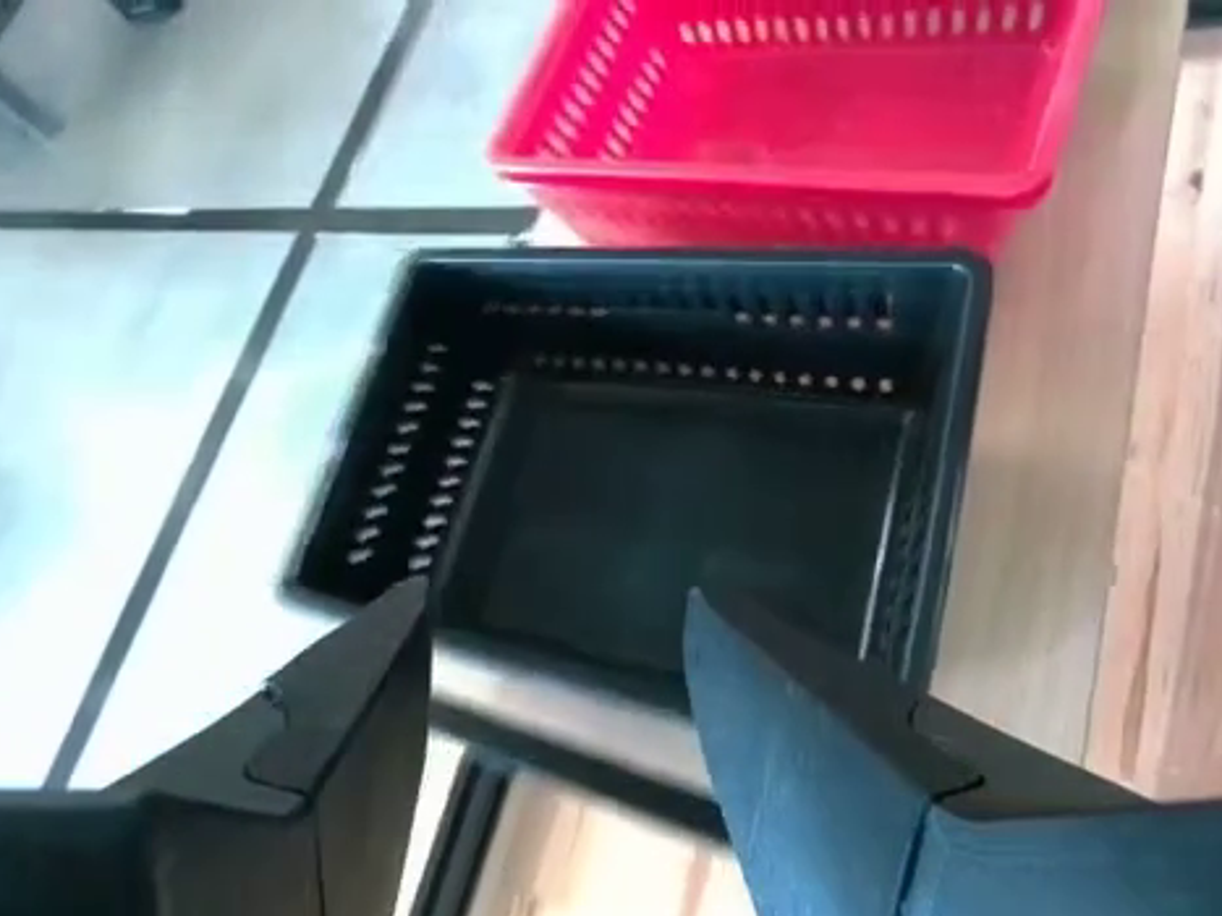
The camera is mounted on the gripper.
1. Would a 30 cm gap between the fingers be wide enough for the black basket near (652, 417)? Return a boolean.
true
2. Where is the red basket near (728, 121) vertically in the frame compared to the black basket near (652, 417), up or down?
up
